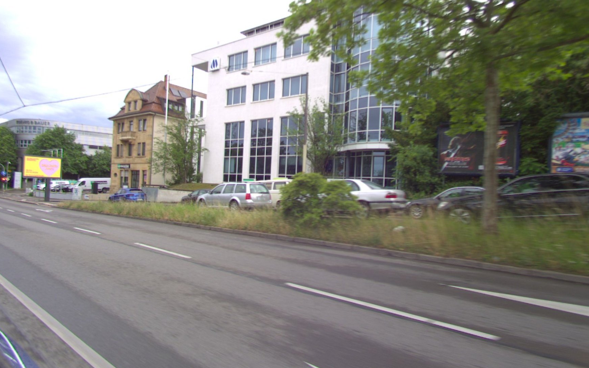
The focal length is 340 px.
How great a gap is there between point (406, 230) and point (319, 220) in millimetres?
2410

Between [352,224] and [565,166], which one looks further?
[565,166]

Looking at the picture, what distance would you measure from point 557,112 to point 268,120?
21141mm

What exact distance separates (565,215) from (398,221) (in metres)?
3.54

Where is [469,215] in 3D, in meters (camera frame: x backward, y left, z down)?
(-8.63, -4.35, 0.75)

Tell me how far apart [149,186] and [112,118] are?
1377 centimetres

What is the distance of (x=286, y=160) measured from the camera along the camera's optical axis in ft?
98.4

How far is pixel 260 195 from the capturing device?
14989 millimetres

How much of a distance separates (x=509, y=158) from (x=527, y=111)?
7.55ft

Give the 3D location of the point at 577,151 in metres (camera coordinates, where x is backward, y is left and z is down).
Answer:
(-15.96, -12.88, -1.44)

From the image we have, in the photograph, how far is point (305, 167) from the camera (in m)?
28.6

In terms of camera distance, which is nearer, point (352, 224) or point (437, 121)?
point (352, 224)

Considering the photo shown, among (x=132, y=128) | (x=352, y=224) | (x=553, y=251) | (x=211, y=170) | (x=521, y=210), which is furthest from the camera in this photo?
(x=132, y=128)

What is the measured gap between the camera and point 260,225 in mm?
11620

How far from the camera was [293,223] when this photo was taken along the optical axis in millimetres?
11179

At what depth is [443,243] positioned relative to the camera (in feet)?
25.8

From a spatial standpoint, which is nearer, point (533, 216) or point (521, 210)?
point (533, 216)

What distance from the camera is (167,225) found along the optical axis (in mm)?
15293

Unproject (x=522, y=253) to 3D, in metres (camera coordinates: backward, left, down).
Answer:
(-6.84, -4.46, 1.32)

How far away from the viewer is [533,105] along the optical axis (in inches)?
639

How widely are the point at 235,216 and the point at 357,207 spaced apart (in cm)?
574

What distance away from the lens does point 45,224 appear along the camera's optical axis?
630 inches

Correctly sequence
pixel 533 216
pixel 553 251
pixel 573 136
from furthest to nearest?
1. pixel 573 136
2. pixel 533 216
3. pixel 553 251
